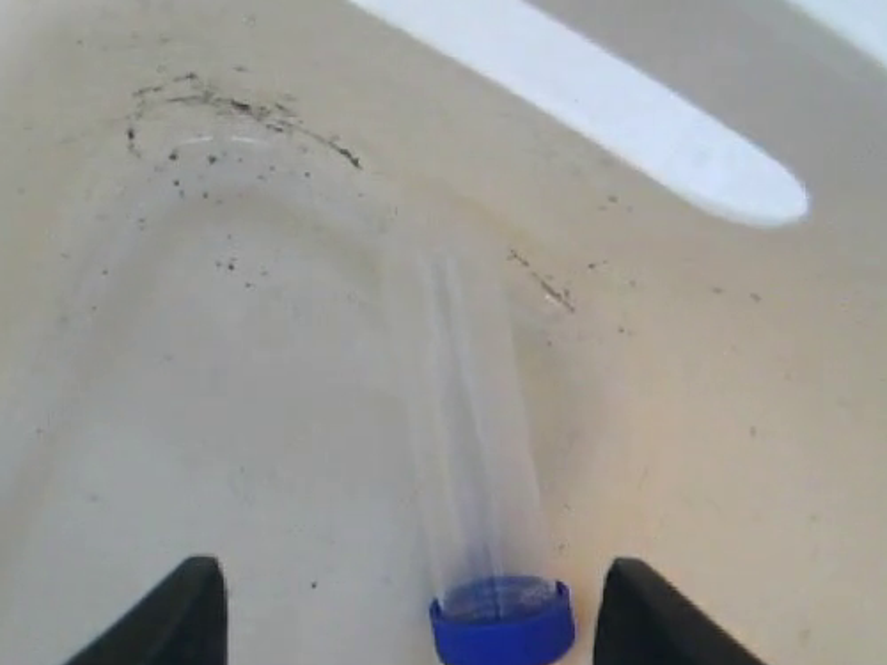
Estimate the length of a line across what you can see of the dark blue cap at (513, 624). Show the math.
Physical size ≈ 3.3 cm
Endpoints: (434, 636), (573, 616)
Apparent size = √((573 − 434)² + (636 − 616)²) = 140 px
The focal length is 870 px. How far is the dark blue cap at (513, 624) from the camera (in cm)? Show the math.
Distance from the camera = focal length × physical size ÷ apparent size = 870 × 3.3 ÷ 140 = 20.5 cm
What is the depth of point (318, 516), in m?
0.218
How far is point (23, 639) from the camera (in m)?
0.213
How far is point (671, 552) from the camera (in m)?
0.226
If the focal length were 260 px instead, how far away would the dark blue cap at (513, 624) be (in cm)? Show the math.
Distance from the camera = focal length × physical size ÷ apparent size = 260 × 3.3 ÷ 140 = 6.1 cm
